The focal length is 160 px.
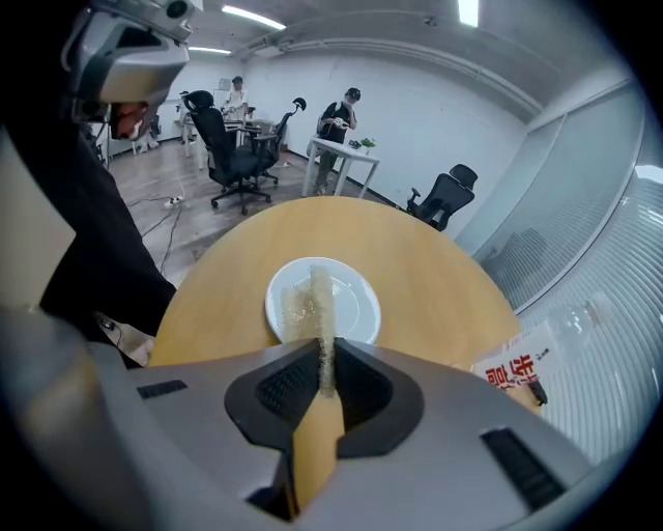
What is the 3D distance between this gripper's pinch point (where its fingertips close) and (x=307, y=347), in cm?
1.5

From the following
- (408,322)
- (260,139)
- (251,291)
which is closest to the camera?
(251,291)

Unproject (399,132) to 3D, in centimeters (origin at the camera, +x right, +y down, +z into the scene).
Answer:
(123.2, -233.8, 221.0)

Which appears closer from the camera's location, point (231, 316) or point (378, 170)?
point (231, 316)

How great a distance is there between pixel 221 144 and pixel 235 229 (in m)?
1.333

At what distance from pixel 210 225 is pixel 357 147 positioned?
6.576 ft

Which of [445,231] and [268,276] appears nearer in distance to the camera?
[268,276]

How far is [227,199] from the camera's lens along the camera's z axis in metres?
1.484

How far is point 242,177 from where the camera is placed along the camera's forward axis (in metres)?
1.256

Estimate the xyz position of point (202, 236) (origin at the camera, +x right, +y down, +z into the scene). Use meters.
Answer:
(-1.058, -0.204, 1.067)

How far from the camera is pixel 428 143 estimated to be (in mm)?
2050

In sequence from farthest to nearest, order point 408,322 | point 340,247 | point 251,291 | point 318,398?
point 340,247, point 408,322, point 251,291, point 318,398

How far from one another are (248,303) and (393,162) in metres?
3.294

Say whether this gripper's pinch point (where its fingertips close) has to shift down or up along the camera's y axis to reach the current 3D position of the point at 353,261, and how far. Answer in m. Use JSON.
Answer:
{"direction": "up", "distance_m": 0.053}

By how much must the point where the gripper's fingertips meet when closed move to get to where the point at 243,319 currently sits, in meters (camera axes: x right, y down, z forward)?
(-0.093, 0.014, 0.054)

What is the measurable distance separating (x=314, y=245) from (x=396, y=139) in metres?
3.230

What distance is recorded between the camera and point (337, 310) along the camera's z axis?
0.200 meters

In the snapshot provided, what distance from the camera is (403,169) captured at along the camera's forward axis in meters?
2.498

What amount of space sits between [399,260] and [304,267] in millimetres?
225

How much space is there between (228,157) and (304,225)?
1.353 m

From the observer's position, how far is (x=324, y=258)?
248mm

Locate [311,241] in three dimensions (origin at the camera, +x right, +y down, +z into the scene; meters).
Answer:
(-0.037, -0.039, 0.289)

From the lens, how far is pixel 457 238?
222.9cm

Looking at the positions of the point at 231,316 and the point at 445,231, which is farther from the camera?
the point at 445,231

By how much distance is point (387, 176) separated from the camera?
2.721 meters

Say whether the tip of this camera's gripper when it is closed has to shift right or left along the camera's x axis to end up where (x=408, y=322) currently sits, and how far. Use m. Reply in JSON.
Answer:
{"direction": "right", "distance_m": 0.132}

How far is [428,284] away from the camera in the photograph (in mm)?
314
